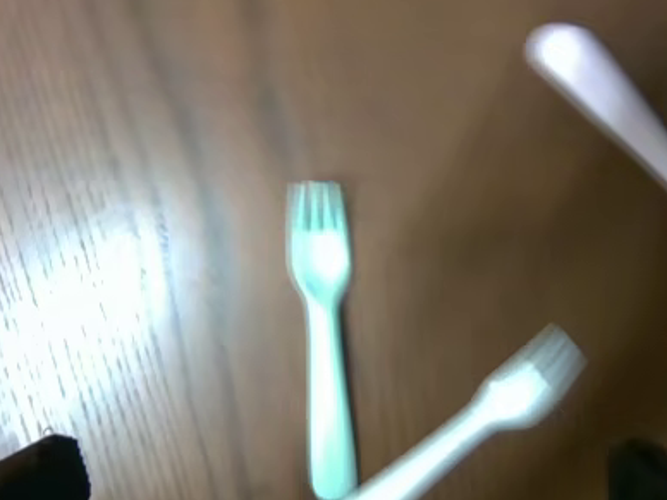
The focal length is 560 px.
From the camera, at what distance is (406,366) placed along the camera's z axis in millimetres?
274

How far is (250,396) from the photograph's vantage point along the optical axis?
0.274 m

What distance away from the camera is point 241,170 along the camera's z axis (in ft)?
0.856

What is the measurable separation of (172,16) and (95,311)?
0.141m

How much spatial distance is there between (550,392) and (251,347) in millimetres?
151

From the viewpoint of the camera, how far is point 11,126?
0.842 ft

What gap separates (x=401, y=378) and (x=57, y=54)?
0.220m

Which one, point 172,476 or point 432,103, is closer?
point 432,103

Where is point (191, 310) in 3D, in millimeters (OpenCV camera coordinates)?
(-68, 29, 269)

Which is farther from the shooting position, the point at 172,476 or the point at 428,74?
the point at 172,476

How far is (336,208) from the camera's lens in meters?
0.263

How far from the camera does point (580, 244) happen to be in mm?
268

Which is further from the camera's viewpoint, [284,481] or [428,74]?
[284,481]

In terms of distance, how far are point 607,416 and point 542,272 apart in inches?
3.31

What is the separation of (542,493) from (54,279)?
26.8 centimetres

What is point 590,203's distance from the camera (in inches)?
10.46

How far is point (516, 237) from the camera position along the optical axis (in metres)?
0.267

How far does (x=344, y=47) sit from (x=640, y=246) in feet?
0.558

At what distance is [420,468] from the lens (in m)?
0.280

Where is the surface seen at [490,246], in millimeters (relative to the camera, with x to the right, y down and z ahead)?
(75, -2, 267)

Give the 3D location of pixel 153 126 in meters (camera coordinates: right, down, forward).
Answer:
(-0.082, -0.056, 0.258)
